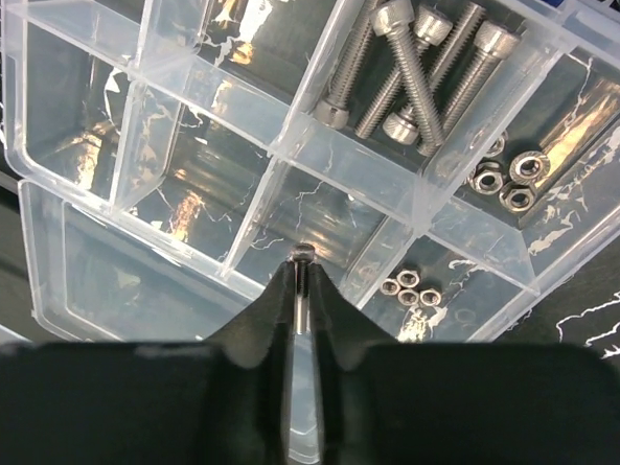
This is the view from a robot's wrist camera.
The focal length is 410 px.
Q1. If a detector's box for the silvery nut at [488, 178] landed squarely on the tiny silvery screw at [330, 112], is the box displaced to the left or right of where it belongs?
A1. left

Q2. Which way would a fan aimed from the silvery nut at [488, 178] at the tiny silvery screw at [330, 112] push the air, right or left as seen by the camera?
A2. left

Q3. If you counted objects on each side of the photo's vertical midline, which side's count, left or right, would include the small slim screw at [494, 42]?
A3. right

